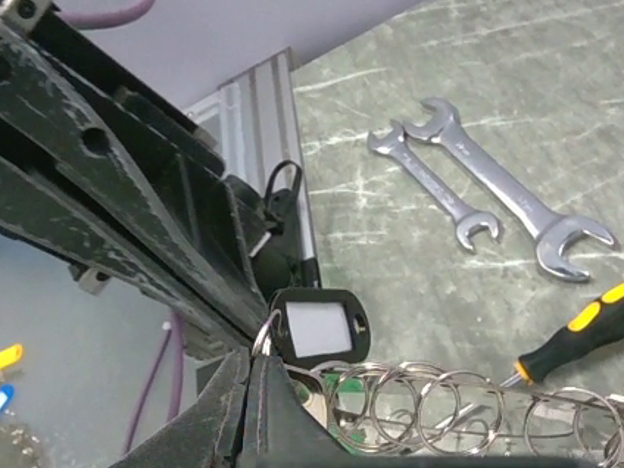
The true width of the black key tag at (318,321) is 0.03 meters.
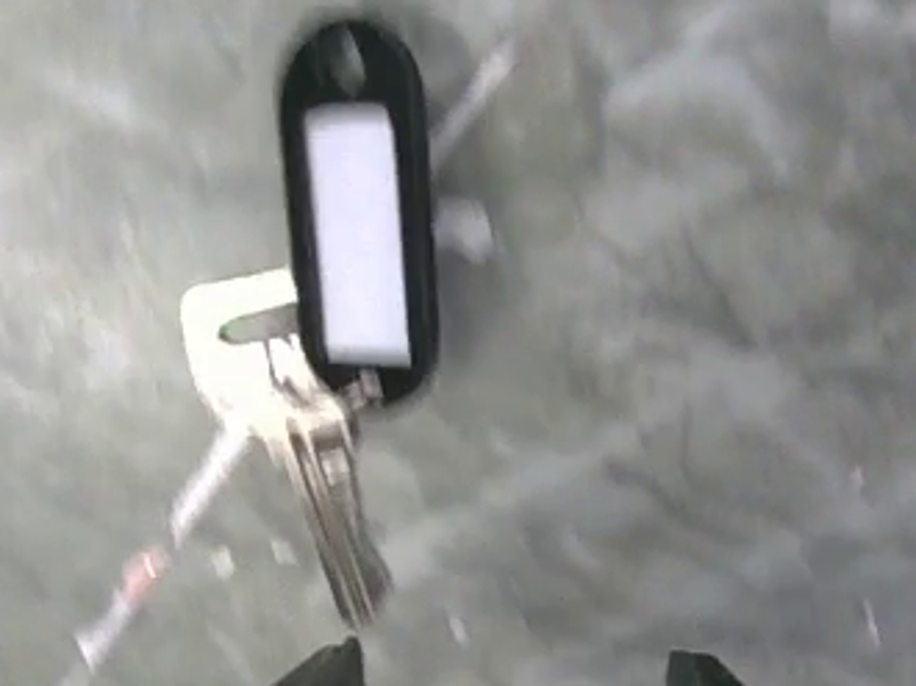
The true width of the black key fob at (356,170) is 0.02 meters.
